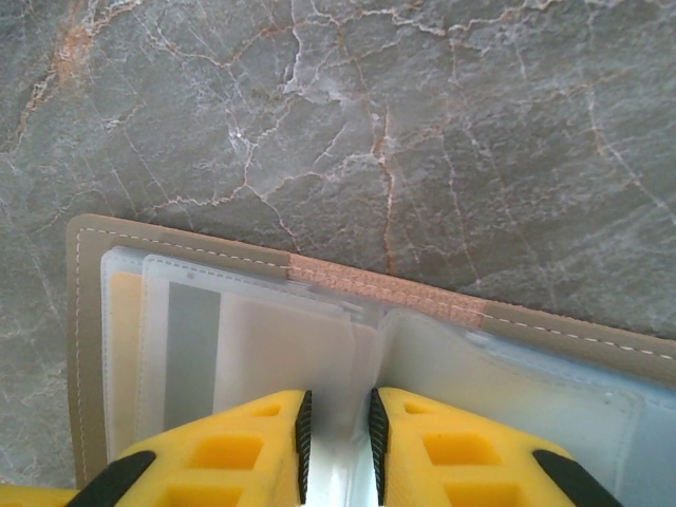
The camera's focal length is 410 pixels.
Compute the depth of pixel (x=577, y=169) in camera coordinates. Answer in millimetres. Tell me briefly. Relative to the camera, pixel (x=577, y=169) sits at a depth of 75 millimetres.
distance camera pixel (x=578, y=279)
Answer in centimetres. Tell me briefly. Measured from the camera, pixel (x=578, y=279) is 7.8 centimetres away.
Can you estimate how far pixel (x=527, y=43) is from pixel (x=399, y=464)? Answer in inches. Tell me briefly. In the real scene, pixel (x=399, y=464) and pixel (x=527, y=43) are separated by 3.0 inches, point to point.
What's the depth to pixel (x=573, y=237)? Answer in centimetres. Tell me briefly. Seen from the camera, pixel (x=573, y=237) lies at a depth of 7.7 centimetres.
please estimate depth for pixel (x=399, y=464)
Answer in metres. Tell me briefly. The depth of pixel (x=399, y=464) is 0.064 metres.
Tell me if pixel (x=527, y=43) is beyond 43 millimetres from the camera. Yes
